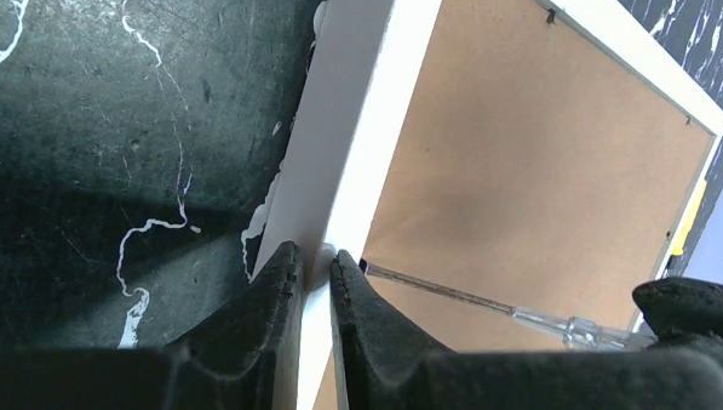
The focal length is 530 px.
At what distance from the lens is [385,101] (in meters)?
0.140

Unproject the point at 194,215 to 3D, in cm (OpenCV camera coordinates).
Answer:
(-4.6, 0.3, 14.0)

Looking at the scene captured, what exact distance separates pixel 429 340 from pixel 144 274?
3.41 inches

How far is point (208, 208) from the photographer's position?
0.470 feet

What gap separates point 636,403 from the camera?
0.033m

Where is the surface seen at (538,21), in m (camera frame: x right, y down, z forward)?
(0.066, -0.069, 0.199)

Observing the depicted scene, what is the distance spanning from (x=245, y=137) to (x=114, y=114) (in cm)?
3.7

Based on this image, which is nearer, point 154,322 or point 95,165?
point 95,165

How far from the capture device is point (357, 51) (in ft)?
0.450

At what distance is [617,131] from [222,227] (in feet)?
0.777

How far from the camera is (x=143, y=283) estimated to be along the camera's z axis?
13.6 cm

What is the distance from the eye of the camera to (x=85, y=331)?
0.129 metres

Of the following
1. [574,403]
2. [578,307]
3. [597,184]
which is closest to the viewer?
[574,403]

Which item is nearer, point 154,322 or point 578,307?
point 154,322

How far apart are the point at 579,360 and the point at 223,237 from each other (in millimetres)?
127

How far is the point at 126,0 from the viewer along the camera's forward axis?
0.108m

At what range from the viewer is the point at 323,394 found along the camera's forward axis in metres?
0.175

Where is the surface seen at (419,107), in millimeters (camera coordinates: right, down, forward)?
(18, -31, 169)

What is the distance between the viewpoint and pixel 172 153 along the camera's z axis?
12.9 cm

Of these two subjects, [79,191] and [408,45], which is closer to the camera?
[79,191]

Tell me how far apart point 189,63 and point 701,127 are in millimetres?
423

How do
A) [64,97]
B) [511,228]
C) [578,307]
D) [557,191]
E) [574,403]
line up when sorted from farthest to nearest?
[578,307] → [557,191] → [511,228] → [64,97] → [574,403]

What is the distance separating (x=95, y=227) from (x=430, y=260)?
0.126m
